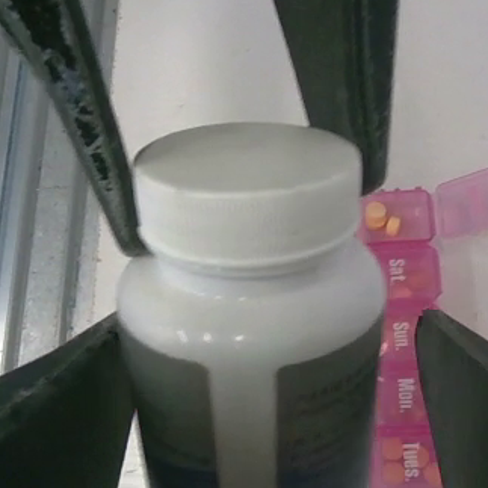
How far to go forward till I'm level with the pink pill box near [476, 203]? (in m) 0.110 m in the pointing direction.
The pink pill box near [476, 203] left of the gripper? Answer yes or no. no
Sideways, where's the white bottle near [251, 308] compared to the fingertips? (in m) Probably 0.004 m to the left.
Distance of the white bottle from the lens? (in m) 0.092 m or so.
